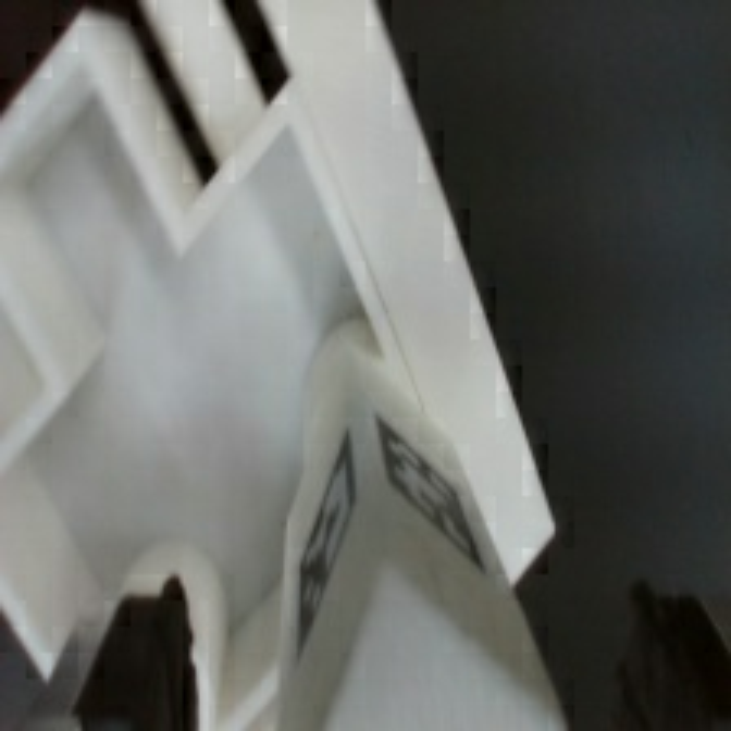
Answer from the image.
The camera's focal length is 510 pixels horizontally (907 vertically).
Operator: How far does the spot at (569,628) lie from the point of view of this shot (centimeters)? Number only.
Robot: 18.6
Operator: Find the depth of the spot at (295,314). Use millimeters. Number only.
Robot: 153
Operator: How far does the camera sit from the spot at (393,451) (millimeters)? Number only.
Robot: 98
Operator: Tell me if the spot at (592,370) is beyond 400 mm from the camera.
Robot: No.
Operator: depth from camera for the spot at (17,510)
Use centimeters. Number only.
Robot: 14.0
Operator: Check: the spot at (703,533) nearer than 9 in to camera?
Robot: Yes.
